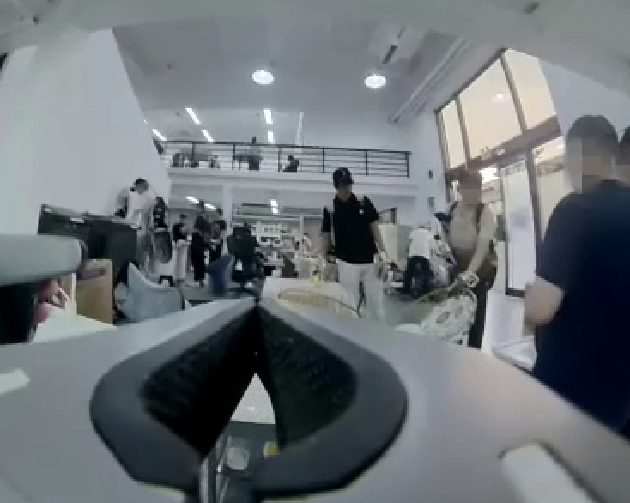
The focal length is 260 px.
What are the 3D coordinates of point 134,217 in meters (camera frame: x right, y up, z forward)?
(-2.789, 0.402, 3.414)

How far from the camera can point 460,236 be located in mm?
1910

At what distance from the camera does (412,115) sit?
674.3 cm

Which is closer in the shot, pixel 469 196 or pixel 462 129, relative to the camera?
pixel 469 196

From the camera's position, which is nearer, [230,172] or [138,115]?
[138,115]

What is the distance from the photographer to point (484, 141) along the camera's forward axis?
4.753 meters

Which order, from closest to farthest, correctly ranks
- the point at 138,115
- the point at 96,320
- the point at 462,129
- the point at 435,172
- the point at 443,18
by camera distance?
the point at 443,18 < the point at 96,320 < the point at 138,115 < the point at 462,129 < the point at 435,172

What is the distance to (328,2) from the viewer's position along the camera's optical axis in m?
1.071

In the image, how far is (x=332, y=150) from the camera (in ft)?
23.318

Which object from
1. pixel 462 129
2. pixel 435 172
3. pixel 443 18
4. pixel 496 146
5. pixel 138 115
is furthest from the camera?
pixel 435 172

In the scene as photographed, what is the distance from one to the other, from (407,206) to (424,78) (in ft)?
11.425

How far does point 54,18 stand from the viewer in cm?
69.4

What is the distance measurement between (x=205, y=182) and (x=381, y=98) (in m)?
5.811

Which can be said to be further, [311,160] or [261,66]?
[311,160]

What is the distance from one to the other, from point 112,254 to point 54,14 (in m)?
2.238

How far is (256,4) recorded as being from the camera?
1027mm

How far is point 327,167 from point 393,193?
1999 millimetres

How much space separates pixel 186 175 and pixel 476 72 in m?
7.723

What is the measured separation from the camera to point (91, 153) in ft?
7.102

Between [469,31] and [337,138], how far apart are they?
6.137 m

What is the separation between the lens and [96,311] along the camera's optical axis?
65.32 inches

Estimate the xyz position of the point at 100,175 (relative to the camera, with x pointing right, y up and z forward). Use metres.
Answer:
(-2.669, 0.803, 2.438)

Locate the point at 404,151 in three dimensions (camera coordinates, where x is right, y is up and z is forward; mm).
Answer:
(2709, 2768, 7185)
